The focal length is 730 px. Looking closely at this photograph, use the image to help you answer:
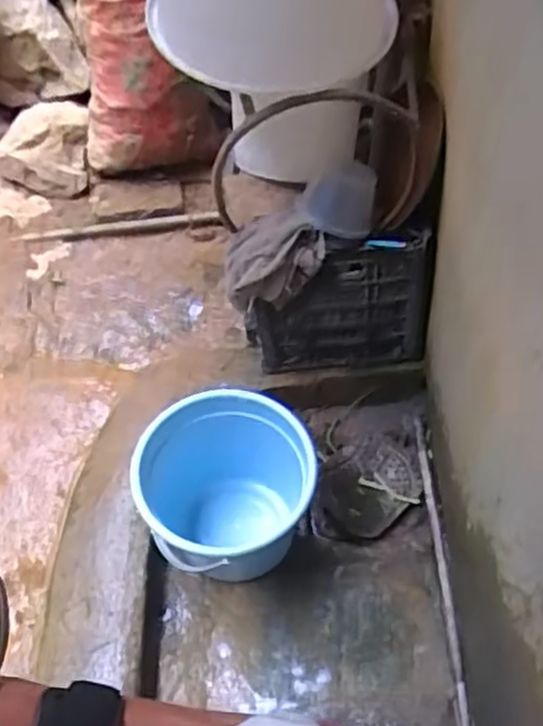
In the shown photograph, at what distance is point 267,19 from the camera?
3.971 ft

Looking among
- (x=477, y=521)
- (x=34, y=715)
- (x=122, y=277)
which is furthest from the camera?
(x=122, y=277)

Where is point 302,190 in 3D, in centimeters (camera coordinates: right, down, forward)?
(6.2, -29.5, 142.5)

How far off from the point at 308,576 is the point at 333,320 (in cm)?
51.9

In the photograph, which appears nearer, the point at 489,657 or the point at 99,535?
the point at 489,657

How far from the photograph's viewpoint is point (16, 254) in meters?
2.073

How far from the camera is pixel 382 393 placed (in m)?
1.606

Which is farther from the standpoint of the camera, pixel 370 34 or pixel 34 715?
pixel 370 34

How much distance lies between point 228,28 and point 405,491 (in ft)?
2.935

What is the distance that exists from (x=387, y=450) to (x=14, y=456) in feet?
2.705

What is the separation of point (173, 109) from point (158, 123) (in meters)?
0.058

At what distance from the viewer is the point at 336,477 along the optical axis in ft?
5.147

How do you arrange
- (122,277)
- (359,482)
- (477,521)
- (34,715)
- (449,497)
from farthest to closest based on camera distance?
(122,277)
(359,482)
(449,497)
(477,521)
(34,715)

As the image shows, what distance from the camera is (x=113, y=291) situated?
195.9cm

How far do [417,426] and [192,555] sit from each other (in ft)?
2.055

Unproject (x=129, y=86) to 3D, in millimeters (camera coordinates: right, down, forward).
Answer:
(-338, -638, 1970)

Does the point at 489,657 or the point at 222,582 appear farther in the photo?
the point at 222,582

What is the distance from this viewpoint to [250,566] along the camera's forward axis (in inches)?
54.67

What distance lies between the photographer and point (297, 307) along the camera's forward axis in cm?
151.9

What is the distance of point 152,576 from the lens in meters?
1.448

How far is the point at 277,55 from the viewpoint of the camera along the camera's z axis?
1.228 meters

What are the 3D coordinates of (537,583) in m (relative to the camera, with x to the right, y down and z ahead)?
(0.327, 0.272, 0.837)

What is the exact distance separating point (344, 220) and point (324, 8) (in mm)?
315
